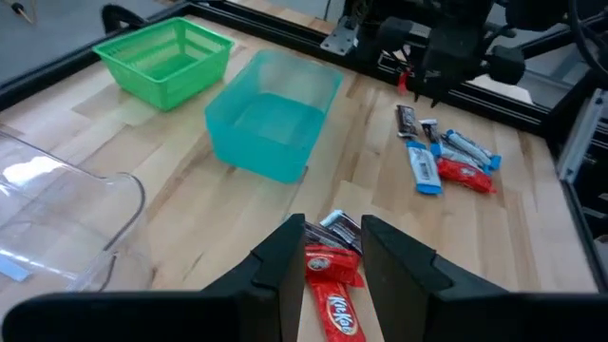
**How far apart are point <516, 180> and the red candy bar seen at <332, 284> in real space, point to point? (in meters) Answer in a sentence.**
It's about 0.352 m.

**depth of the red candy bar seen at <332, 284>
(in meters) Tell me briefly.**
Somewhere near 0.281 m.

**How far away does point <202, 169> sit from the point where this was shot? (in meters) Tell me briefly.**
0.359 m.

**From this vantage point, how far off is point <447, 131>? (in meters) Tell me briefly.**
Depth: 0.493 m.

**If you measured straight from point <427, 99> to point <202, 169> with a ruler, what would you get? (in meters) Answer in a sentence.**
I'd say 0.421 m.

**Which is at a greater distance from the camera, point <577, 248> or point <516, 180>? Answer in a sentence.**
Point <516, 180> is further.

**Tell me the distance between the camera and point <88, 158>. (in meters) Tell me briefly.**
About 0.340 m.

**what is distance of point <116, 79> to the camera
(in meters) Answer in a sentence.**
It's 0.409 m away.

